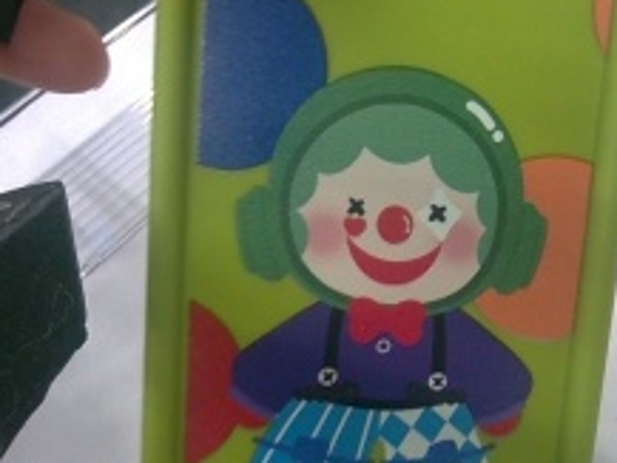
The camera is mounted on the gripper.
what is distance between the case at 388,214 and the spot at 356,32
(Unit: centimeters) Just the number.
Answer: 2.4
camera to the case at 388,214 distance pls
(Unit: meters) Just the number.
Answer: 0.082
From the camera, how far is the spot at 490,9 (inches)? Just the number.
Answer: 3.1
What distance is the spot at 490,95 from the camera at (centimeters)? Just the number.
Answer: 8.0
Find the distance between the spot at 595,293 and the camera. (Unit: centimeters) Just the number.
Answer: 8.3
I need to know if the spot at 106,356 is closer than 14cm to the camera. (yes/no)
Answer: no
